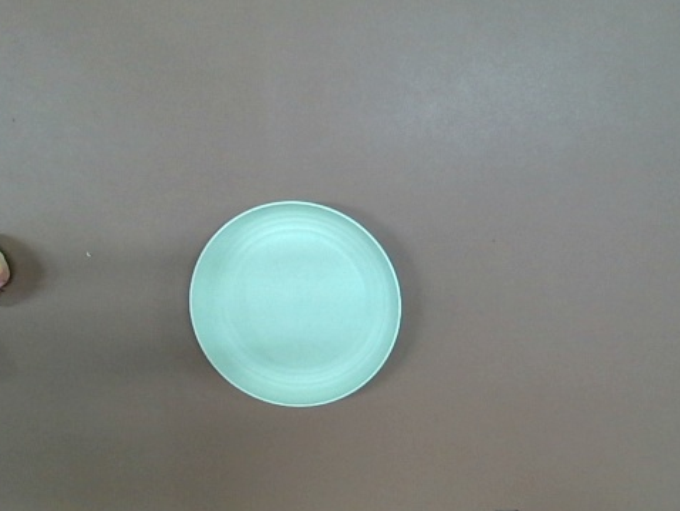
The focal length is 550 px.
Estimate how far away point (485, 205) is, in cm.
57.3
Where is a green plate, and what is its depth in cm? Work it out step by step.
Pixel: (295, 293)
Edge pixels: (220, 229), (369, 378)
Apparent size = √((369 - 220)² + (378 - 229)²) = 211 px
Real size ≈ 22.2 cm
Distance = focal length · real size / apparent size = 550 · 22.2 / 211 = 57.9 cm
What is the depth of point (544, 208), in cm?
57.2
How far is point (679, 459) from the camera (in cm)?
64.8
